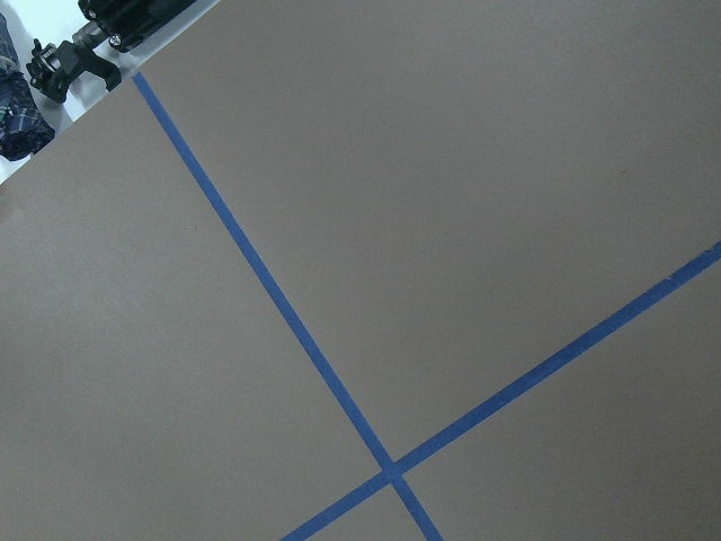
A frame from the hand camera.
Prompt: Say the depth of the spot at pixel x=466, y=511. Report lengths in m.
Response: The spot at pixel x=466, y=511 sits about 0.37 metres away.

Prompt: I'd like to know the distance between the spot at pixel x=466, y=511 and the spot at pixel x=55, y=442. Report lengths in m.
Response: That's roughly 0.34 metres.

Prompt: How far does the spot at pixel x=6, y=423 sit from the spot at pixel x=42, y=382 (m)?
Response: 0.05 metres

Prompt: what's the gap in depth from the spot at pixel x=425, y=296 to the spot at pixel x=11, y=246
Report lengths in m.
Response: 0.08 metres behind.

Prompt: Can you estimate how far the spot at pixel x=71, y=223 is from the spot at pixel x=425, y=296 (m)?
Response: 0.32 metres or so.

